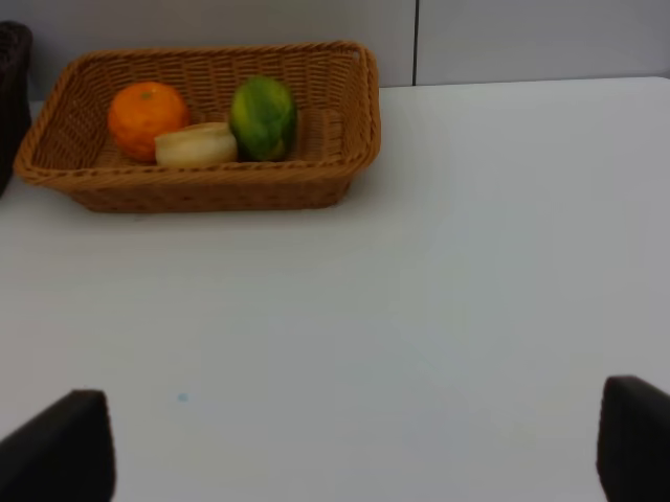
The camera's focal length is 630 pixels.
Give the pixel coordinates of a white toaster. I can't see the white toaster here.
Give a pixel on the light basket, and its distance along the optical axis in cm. (199, 188), 53 centimetres
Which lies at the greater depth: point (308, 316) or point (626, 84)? Point (626, 84) is the more distant one.
